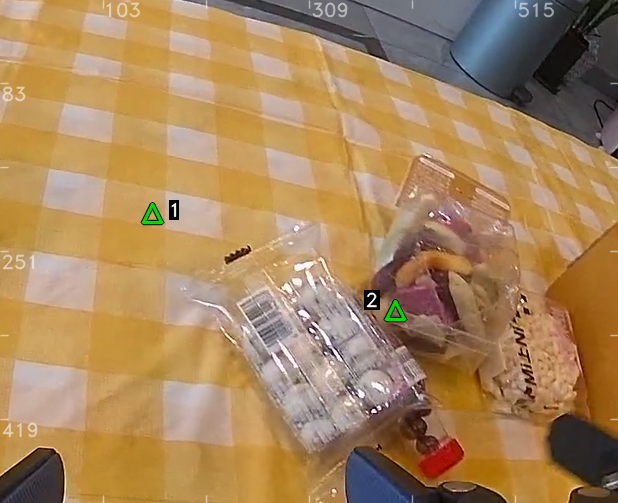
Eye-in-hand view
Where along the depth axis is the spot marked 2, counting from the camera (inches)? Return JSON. {"result_in": 12.1}
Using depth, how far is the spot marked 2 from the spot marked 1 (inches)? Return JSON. {"result_in": 5.2}
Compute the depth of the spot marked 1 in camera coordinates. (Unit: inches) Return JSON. {"result_in": 12.1}
